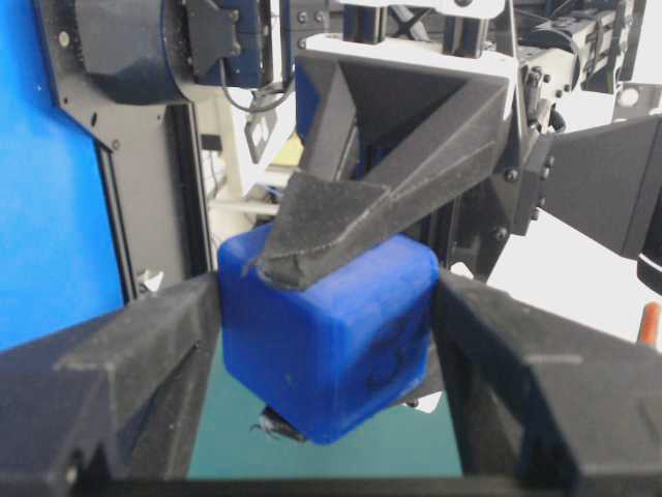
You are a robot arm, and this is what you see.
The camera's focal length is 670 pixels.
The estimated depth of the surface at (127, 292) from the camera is 637 mm.
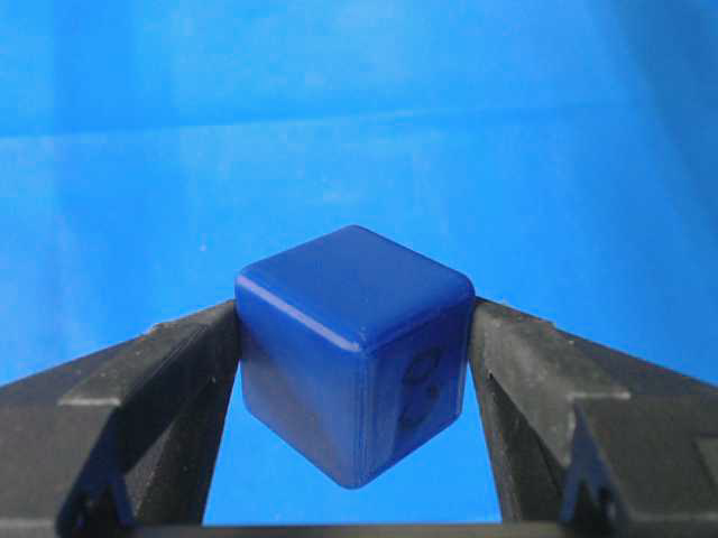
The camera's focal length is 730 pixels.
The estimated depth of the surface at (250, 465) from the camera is 415 mm.
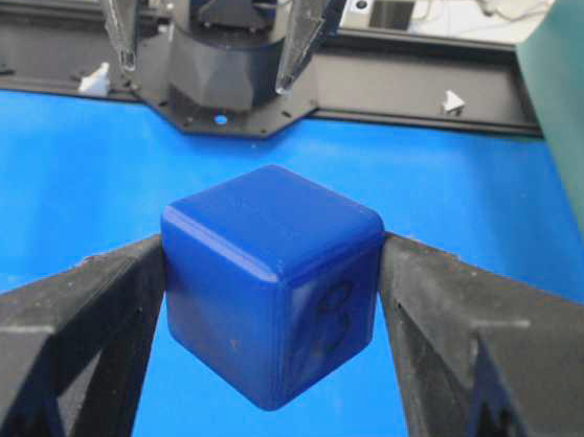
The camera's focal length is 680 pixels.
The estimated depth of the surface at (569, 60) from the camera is 753 mm.
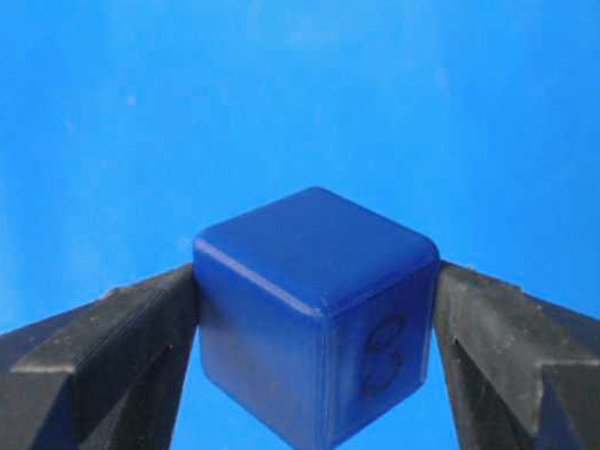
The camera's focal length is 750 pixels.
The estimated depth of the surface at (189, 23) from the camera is 399 mm.
